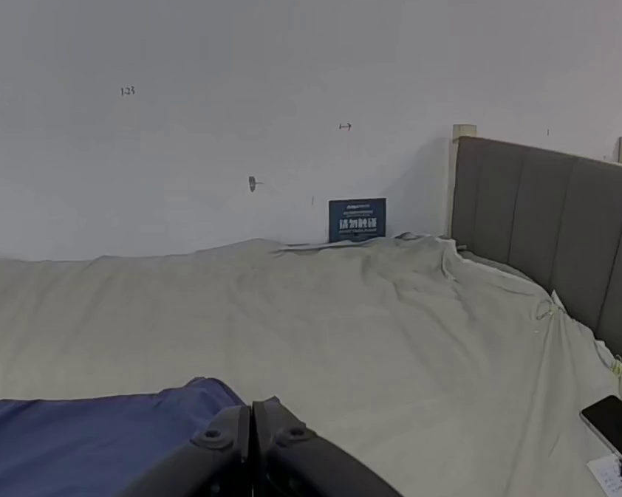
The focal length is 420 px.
<question>So how far is point (328,395) from point (315,382), in centimetres? Answer in JSON.</question>
<answer>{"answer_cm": 3.5}</answer>
<question>How far is point (315,382) from me, looking through this camera, in centimetres? Answer in JSON.</question>
<answer>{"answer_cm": 58.5}</answer>
<question>Find the depth of point (43,179). I need it in centimetres. Answer in JSON.</question>
<answer>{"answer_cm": 105.0}</answer>
<question>I'm trying to tell which is farther from the camera, point (379,130) or point (328,395). Answer in JSON.</question>
<answer>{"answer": "point (379,130)"}</answer>
<question>Estimate the camera's range to point (228,46). I need it in centimetres. Answer in JSON.</question>
<answer>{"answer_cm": 104.0}</answer>
